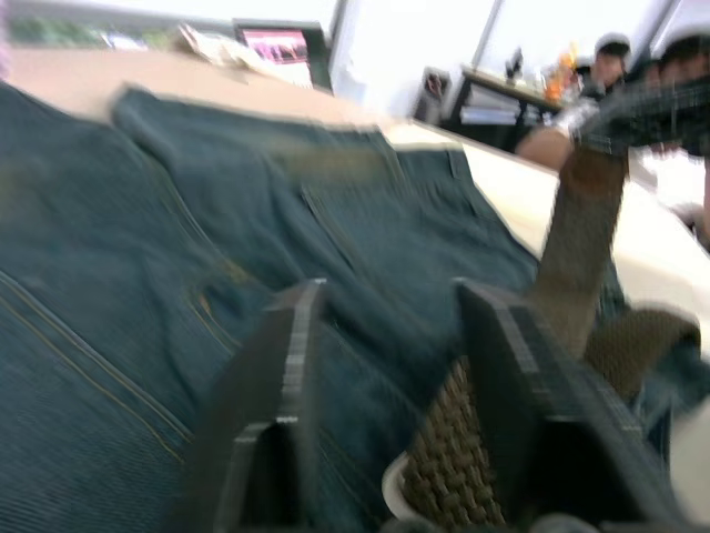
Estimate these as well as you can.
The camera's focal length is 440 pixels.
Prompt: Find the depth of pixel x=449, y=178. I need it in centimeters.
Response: The z-distance from the camera to pixel x=449, y=178 is 39.0 cm.

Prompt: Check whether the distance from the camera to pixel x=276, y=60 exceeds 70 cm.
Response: Yes.

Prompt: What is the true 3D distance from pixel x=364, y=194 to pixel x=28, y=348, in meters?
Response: Between pixel x=364, y=194 and pixel x=28, y=348, the distance is 0.234 m.

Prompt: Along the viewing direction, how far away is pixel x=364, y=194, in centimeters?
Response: Pixel x=364, y=194 is at a depth of 33.2 cm.

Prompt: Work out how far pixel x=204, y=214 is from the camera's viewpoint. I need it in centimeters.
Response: The camera sees pixel x=204, y=214 at a depth of 24.6 cm.

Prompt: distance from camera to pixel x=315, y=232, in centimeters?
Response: The distance from the camera to pixel x=315, y=232 is 26.7 cm.

